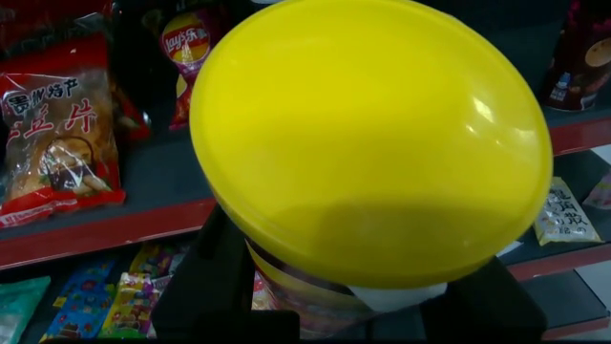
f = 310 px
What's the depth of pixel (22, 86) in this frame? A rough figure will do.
0.46 meters or so.
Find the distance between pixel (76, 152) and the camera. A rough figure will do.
About 0.42 meters from the camera.
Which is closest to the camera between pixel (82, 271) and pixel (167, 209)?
Pixel (167, 209) is closer to the camera.
